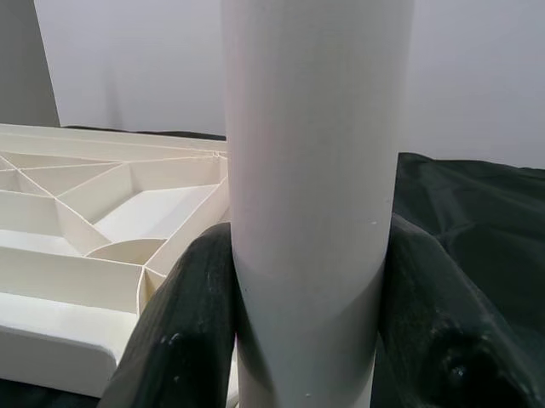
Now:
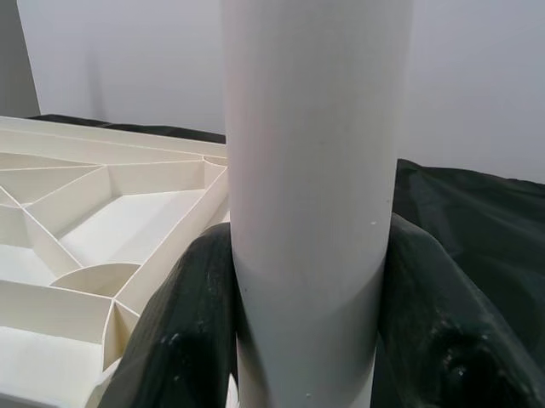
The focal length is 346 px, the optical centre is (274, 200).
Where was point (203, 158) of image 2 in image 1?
[219, 154]
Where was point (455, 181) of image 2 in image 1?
[466, 170]
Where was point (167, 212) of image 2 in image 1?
[186, 202]
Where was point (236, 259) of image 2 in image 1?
on the gripper
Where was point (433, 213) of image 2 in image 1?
[445, 198]
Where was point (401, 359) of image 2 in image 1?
on the gripper
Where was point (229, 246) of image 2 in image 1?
on the gripper
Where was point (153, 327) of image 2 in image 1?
on the gripper
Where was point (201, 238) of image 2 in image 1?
on the gripper
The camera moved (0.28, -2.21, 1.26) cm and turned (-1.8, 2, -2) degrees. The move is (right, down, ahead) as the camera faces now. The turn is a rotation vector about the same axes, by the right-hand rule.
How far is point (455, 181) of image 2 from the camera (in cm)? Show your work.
Match in image 1: (466, 170)
Lens distortion: small
With the camera's turn undone = (466, 170) rotated by (1.8, -2, 2) degrees = (452, 166)
Shift in y = 166 - 181 = -15 px
Pixels from centre = 166 - 200 = -34 px
Depth = (focal length * move down - pixels from centre * move ahead) / shift = (346 * (-2.21) - (-34) * 1.26) / (-15) = (-764.66 - (-42.84)) / (-15) = -721.82 / (-15) = 48.1 cm
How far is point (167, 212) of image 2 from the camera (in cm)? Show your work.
Match in image 1: (186, 202)
Lens distortion: small
With the camera's turn undone = (186, 202) rotated by (1.8, -2, 2) degrees = (173, 188)
Shift in y = 188 - 212 = -24 px
Pixels from centre = 188 - 200 = -12 px
Depth = (focal length * move down - pixels from centre * move ahead) / shift = (346 * (-2.21) - (-12) * 1.26) / (-24) = (-764.66 - (-15.12)) / (-24) = -749.54 / (-24) = 31.2 cm
